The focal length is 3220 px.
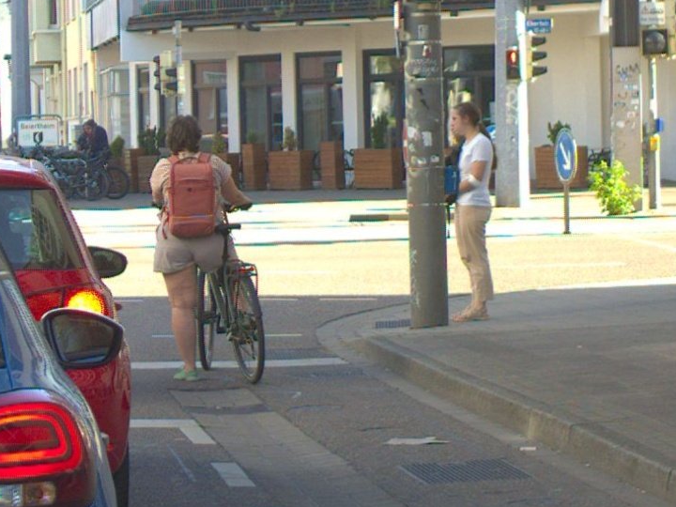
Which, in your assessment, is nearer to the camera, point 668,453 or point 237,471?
point 668,453

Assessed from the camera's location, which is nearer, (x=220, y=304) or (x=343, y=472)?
(x=343, y=472)

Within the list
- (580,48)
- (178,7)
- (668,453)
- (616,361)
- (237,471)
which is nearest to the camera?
(668,453)

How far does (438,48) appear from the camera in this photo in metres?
69.9

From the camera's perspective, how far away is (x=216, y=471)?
15.0m

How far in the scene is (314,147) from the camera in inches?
2674

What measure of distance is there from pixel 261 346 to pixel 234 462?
195 inches

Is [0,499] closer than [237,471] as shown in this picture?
Yes

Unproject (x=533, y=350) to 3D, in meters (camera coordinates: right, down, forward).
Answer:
(1.23, 0.61, 20.34)

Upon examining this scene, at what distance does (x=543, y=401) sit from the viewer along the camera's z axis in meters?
16.9

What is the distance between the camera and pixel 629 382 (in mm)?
17618

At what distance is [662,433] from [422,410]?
3.40 metres

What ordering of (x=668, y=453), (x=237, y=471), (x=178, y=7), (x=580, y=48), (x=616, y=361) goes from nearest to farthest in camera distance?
1. (x=668, y=453)
2. (x=237, y=471)
3. (x=616, y=361)
4. (x=580, y=48)
5. (x=178, y=7)

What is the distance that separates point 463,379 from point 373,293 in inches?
390

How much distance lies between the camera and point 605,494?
1372cm

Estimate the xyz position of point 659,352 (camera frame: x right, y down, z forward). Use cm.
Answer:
(193, 59, 1956)

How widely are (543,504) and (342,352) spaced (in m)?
9.18

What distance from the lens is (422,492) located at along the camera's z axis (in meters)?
14.1

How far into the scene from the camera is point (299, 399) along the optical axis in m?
19.3

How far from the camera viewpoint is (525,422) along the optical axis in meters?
17.0

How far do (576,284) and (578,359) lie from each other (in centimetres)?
1066

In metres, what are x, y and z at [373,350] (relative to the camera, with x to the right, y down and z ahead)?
(0.25, 0.68, 22.87)

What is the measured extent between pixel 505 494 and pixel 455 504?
266 millimetres
